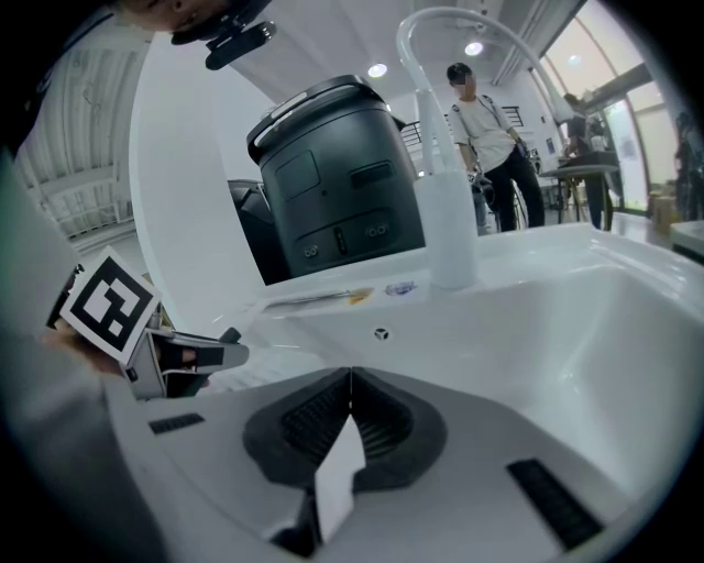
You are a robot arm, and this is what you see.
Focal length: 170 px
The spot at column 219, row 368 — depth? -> 13.0 cm.
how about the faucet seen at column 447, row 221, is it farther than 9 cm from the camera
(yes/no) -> Yes.
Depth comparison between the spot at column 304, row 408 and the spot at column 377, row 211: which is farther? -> The spot at column 377, row 211.
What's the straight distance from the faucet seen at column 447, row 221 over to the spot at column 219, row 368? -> 26.4 cm.
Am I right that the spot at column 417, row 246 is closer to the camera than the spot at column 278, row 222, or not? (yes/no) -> Yes.
